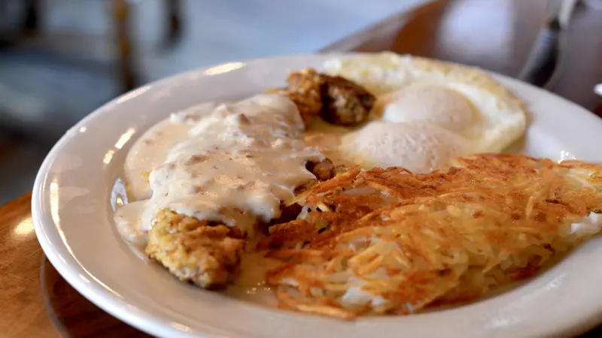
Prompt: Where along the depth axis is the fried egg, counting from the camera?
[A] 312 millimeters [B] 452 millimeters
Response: B

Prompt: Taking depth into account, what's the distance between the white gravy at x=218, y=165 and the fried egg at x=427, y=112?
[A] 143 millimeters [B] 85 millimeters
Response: A

